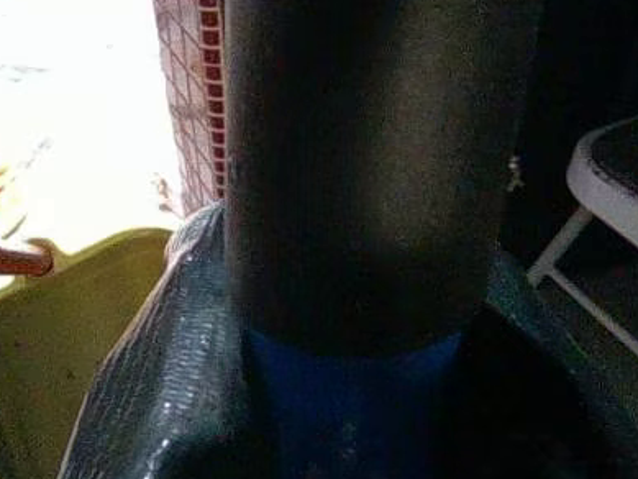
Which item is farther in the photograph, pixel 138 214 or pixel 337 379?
pixel 138 214

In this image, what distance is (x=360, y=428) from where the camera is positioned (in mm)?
63

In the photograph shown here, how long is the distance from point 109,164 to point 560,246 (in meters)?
0.821

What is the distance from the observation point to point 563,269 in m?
0.878

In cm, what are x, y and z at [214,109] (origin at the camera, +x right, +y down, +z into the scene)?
(-10.2, -12.8, 64.4)

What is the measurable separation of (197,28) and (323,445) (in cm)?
57.6

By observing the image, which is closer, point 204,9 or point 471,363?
point 471,363

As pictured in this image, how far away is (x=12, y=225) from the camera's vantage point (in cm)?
113.5

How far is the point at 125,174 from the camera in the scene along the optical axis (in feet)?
4.054

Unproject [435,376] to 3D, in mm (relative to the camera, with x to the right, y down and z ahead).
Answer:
(10, 12, 62)

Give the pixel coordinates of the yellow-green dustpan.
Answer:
[28, 364]

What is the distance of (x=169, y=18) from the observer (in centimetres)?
66.4

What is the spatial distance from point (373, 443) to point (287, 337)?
0.045ft

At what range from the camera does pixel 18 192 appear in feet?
3.921

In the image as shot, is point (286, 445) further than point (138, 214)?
No

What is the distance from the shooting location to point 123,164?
4.116 ft

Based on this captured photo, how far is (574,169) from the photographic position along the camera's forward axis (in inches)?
26.72
